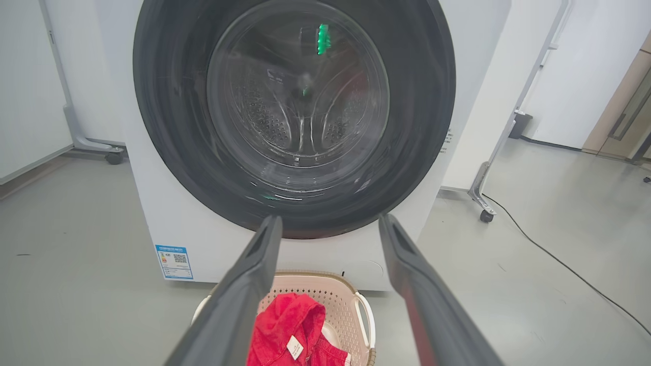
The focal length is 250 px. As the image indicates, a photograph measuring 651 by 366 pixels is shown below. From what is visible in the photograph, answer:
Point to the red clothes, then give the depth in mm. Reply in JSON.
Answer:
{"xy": [285, 325], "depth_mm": 386}

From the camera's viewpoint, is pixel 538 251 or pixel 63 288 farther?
pixel 538 251

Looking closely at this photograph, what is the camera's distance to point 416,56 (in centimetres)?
31.3

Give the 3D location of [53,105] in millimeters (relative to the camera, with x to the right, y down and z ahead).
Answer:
(-891, -228, 754)

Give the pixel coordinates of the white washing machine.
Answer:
(167, 219)

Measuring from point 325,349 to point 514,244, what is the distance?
76.4 cm

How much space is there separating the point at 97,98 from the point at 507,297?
1.377m

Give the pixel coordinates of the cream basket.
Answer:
[356, 295]

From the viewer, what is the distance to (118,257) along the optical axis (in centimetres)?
54.1

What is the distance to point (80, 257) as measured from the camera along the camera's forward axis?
51.4 cm

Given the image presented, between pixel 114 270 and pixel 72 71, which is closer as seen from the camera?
pixel 114 270

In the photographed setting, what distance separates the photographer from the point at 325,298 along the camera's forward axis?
482 millimetres

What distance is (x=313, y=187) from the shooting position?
422mm

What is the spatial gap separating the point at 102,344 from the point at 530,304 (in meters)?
0.945

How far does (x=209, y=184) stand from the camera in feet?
1.276

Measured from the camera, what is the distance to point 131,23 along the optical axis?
0.959 feet

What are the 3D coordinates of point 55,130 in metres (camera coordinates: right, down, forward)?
(-0.919, -0.154, 0.788)

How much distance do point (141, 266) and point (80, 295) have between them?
0.371 feet

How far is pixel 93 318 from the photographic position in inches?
16.87

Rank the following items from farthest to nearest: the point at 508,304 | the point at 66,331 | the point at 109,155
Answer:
the point at 109,155 → the point at 508,304 → the point at 66,331
